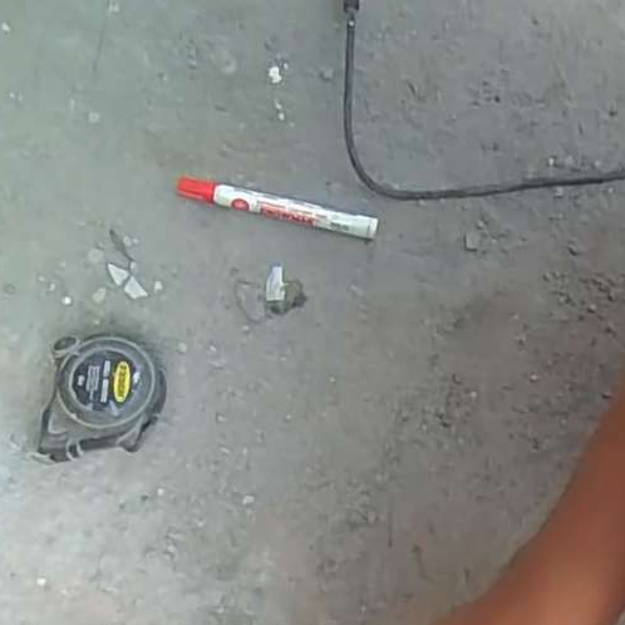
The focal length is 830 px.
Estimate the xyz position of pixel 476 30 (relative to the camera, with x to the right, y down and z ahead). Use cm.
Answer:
(13.5, -23.2, 68.0)

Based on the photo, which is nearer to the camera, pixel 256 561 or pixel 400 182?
pixel 256 561

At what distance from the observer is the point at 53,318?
57.5 centimetres

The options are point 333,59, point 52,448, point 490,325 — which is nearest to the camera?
point 52,448

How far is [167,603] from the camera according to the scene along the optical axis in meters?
0.518

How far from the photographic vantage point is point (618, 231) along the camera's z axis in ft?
2.073

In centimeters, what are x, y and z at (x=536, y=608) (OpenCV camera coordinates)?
(8.9, 11.8, 33.3)

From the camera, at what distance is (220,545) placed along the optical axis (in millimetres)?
531

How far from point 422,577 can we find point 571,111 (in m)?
0.381

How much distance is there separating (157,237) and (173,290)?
0.043m

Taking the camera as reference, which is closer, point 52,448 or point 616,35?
point 52,448

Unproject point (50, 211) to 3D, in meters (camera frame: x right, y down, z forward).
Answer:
(-0.191, -0.074, 0.607)

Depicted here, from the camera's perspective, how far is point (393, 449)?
0.562m

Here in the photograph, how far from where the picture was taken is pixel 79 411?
1.684 feet

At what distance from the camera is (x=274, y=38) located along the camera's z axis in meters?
0.666

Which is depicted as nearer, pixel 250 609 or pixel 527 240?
pixel 250 609

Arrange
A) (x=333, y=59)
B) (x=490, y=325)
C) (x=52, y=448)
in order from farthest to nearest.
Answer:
1. (x=333, y=59)
2. (x=490, y=325)
3. (x=52, y=448)

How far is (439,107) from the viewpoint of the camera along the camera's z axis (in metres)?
0.660

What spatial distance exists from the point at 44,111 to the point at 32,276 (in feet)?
0.459

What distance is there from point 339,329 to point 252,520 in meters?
0.147

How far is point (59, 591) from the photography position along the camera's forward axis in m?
0.510

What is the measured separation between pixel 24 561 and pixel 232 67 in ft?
1.279

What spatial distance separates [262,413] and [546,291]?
0.229m
